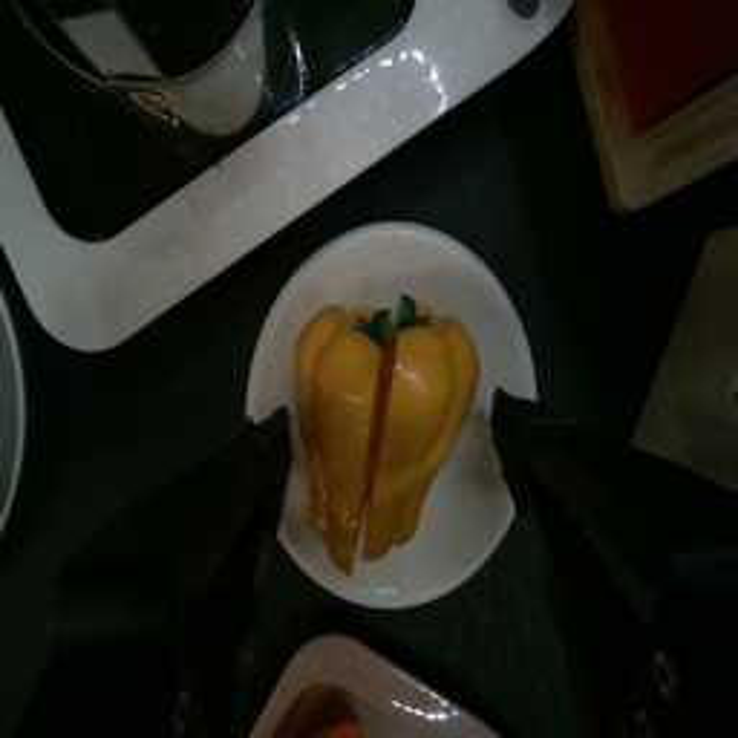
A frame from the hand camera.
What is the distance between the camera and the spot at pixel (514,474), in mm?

Maybe 131 mm.

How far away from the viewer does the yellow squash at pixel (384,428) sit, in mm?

118 mm from the camera.

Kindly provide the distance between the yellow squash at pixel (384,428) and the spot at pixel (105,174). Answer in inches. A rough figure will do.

Estimated: 4 in.

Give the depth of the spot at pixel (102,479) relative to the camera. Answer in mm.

The depth is 158 mm.

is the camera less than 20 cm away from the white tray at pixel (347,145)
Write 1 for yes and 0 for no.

1

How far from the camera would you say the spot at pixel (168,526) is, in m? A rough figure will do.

Close to 0.08 m.

